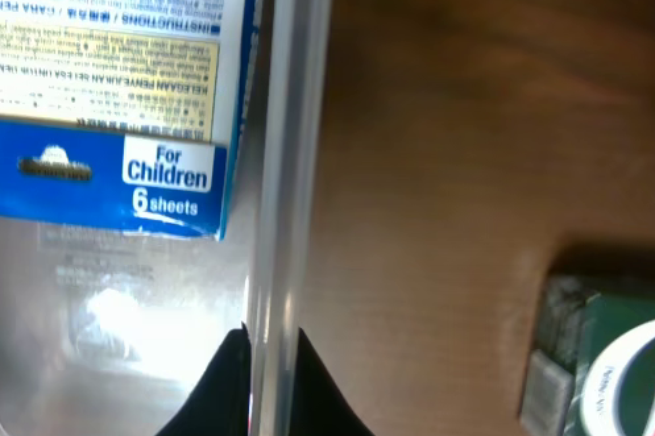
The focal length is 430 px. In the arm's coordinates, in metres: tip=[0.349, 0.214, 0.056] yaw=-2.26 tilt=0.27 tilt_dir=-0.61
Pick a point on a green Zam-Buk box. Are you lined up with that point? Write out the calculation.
Green Zam-Buk box: pixel (606, 386)
Going straight down, the gripper lands at: (270, 268)
Gap right in the image ~ 0.111 m
Gap up in the image ~ -0.031 m
Image right, in the arm's axes = (cos(yaw), sin(yaw)) = (cos(-2.26), sin(-2.26)) = (-0.636, -0.772)
Image up, in the arm's axes = (-sin(yaw), cos(yaw)) = (0.772, -0.636)
Move = gap right * image right + gap up * image up = 0.111 * (-0.636, -0.772) + (-0.031) * (0.772, -0.636) = (-0.095, -0.066) m
Goal = tip + move = (0.349, 0.214) + (-0.095, -0.066) = (0.254, 0.148) m
Distance to move = sqrt((-0.095)**2 + (-0.066)**2) = 0.116 m
Lined up (within 0.02 m)? 0.116 >= 0.02, so no
